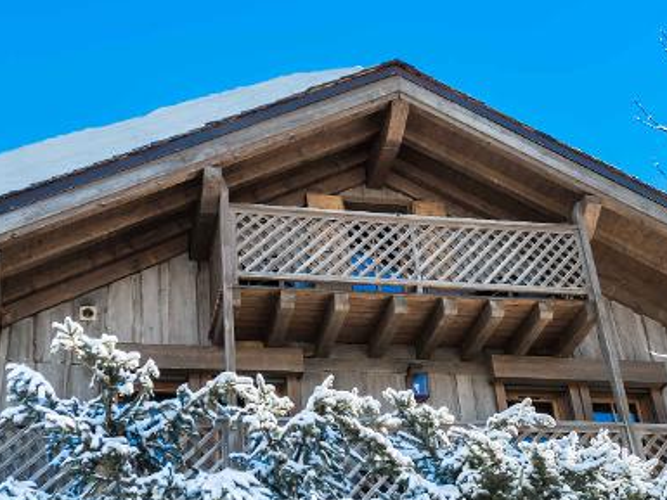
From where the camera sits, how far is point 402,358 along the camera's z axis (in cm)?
1397

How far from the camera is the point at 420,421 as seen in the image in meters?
10.2

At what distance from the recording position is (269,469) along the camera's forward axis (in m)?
9.54

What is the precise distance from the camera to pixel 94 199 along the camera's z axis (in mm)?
12301

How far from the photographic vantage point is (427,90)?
14.4 m

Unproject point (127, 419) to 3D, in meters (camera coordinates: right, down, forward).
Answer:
(-1.67, 1.38, 9.53)

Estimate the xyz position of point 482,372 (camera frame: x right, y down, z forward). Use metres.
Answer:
(1.79, 1.48, 14.07)

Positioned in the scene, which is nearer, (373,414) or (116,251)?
(373,414)

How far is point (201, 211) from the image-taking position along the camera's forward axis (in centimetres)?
1353

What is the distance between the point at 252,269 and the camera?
42.1 feet

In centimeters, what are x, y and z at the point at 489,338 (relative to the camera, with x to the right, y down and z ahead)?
(185, 105, 1391)

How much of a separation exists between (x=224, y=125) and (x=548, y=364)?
15.8ft

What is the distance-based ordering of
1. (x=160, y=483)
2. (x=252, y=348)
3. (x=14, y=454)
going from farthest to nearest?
(x=252, y=348)
(x=14, y=454)
(x=160, y=483)

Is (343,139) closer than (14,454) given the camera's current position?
No

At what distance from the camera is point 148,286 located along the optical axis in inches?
544

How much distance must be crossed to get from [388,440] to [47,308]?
5274 millimetres

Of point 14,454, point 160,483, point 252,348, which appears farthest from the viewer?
point 252,348

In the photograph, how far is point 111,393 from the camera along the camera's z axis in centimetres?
947

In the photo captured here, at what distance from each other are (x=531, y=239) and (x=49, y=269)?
5.77 m

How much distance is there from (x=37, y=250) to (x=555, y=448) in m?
5.98

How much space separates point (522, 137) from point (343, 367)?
3549 mm

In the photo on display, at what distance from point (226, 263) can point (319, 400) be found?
3.39 m
